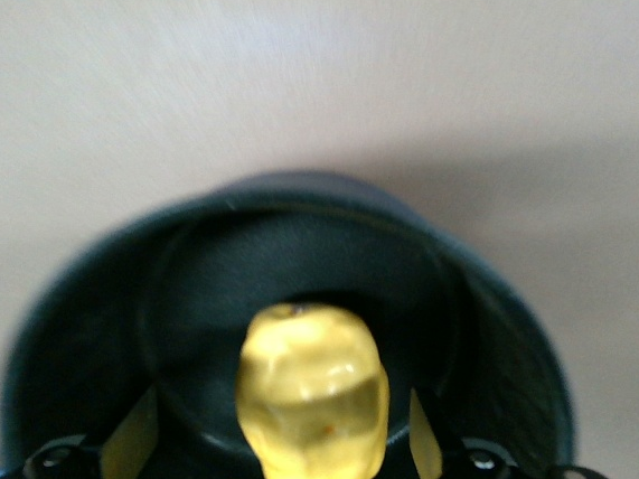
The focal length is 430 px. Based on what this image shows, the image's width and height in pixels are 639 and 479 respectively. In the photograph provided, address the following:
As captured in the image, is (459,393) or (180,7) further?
(459,393)

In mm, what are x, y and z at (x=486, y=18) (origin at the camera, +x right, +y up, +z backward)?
(67, 89, -174)

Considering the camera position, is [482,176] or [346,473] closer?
[346,473]

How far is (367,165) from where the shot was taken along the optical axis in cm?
19.0

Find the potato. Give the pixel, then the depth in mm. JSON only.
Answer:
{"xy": [315, 402], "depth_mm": 157}

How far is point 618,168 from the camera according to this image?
0.188 meters

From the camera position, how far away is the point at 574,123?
184 mm

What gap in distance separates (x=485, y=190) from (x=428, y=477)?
0.120 metres

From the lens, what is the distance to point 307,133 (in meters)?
0.188

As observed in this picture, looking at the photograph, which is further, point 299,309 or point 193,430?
point 193,430

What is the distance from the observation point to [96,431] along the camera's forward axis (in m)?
0.118

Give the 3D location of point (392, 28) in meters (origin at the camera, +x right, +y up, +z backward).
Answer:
(0.030, 0.086, -0.177)

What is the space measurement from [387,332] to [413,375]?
0.089 ft

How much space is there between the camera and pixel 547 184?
0.191m

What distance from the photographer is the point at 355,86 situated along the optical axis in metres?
0.183

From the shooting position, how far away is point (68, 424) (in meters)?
0.152

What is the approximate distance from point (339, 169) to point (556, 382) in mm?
115

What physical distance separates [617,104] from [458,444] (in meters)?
0.157
